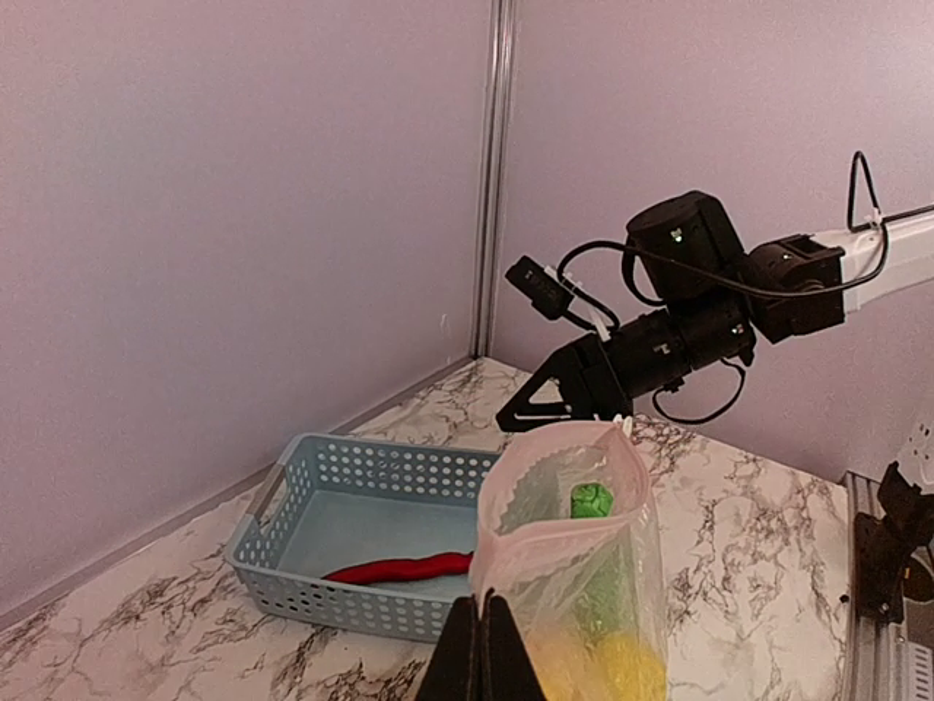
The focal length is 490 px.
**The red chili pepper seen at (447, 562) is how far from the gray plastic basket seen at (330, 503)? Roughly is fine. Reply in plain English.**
roughly 0.17 m

